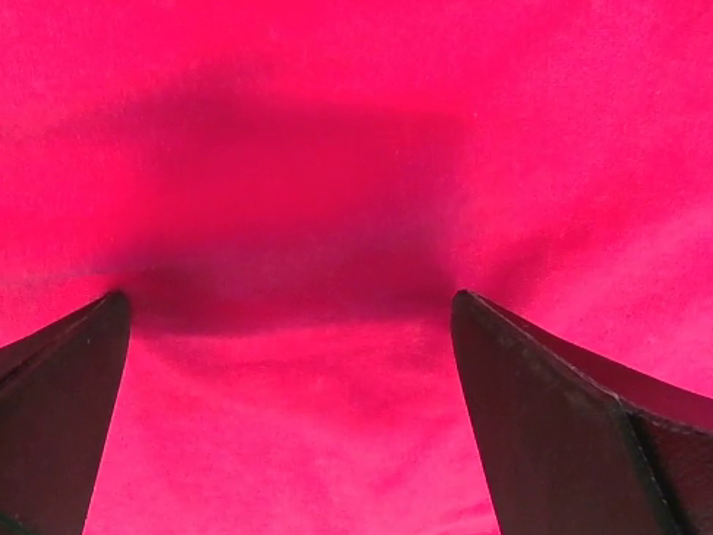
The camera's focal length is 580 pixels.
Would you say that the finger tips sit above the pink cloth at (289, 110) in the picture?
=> no
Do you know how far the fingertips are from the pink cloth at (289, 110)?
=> approx. 0.052 metres
